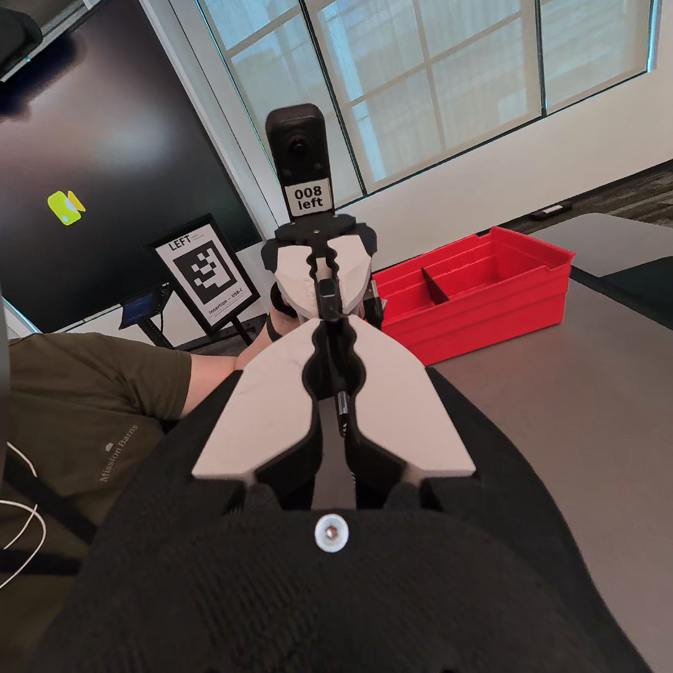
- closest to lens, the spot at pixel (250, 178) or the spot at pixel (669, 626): The spot at pixel (669, 626)
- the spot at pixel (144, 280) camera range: 5.2ft
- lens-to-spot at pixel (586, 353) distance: 1.1ft
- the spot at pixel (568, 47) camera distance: 7.0ft
